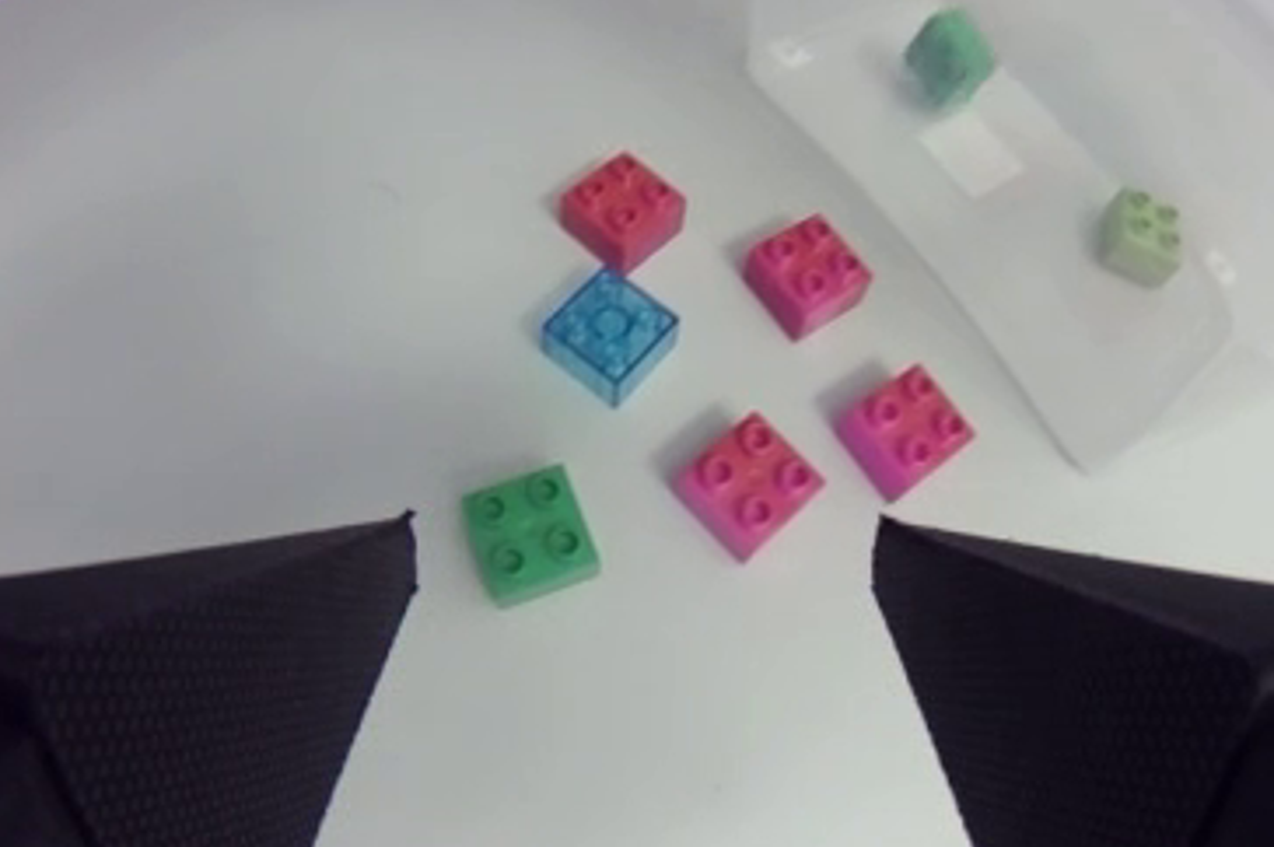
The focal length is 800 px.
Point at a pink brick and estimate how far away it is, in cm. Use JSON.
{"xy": [743, 484], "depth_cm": 22.8}
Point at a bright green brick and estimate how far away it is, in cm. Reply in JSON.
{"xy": [533, 551], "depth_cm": 21.3}
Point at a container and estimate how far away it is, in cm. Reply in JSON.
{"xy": [1251, 75], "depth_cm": 12.3}
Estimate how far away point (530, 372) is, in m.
0.261
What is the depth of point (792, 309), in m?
0.263
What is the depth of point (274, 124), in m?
0.307
